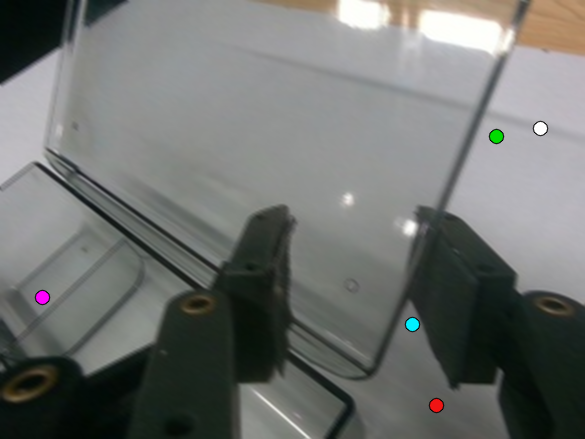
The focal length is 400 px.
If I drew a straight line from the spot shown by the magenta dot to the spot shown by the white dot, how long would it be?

Just about 25.0 cm.

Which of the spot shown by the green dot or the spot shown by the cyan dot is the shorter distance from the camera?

It's the spot shown by the cyan dot.

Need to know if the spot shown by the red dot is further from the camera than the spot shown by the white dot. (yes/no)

no

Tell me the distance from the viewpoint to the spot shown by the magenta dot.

Approximately 19.6 cm.

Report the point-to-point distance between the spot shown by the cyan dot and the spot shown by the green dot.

~10.7 cm

